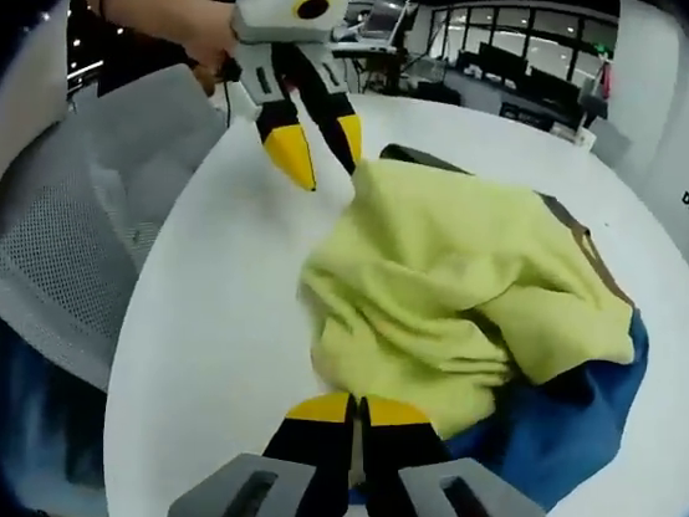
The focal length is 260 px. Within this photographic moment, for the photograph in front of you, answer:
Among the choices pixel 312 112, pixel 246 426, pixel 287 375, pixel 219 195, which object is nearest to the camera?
pixel 246 426

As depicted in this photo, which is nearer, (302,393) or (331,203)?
(302,393)

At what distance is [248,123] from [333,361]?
43.4 cm

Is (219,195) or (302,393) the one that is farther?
(219,195)

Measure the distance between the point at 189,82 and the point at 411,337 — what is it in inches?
18.60

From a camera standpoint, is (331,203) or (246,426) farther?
(331,203)

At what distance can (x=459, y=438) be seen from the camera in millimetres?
96

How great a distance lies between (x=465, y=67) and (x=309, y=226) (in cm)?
283.1

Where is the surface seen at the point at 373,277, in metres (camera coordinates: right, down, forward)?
(0.016, 0.010, 0.140)

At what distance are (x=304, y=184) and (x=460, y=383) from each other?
0.157m

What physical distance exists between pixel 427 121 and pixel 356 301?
42.9 centimetres

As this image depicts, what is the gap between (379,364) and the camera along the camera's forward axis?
0.414 feet

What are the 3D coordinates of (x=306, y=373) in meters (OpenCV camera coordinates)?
(-0.020, 0.060, 0.129)

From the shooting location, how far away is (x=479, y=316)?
0.438ft

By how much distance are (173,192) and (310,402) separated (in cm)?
29.0

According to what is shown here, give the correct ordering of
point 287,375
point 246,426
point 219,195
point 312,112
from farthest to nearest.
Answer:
point 219,195 → point 312,112 → point 287,375 → point 246,426

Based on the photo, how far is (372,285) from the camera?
138mm

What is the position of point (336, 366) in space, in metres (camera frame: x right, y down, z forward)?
(-0.004, 0.055, 0.127)

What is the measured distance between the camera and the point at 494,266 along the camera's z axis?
13.1 cm

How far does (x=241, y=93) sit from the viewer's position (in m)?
0.148

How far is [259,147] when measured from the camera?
1.055 feet

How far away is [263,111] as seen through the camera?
0.154 meters

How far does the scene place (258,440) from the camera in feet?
0.334
